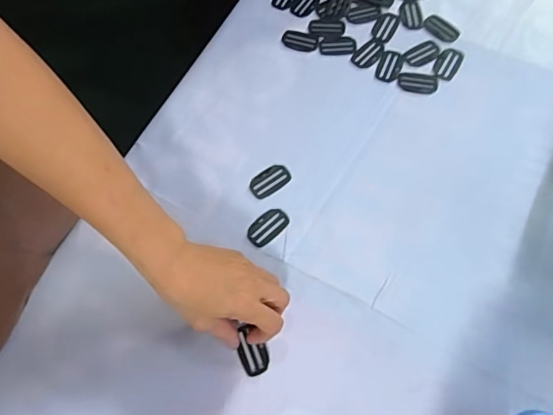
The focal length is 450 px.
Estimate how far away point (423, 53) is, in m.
0.552
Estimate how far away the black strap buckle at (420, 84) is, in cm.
54.0
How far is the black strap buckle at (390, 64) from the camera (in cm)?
54.9
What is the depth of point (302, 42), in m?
0.568
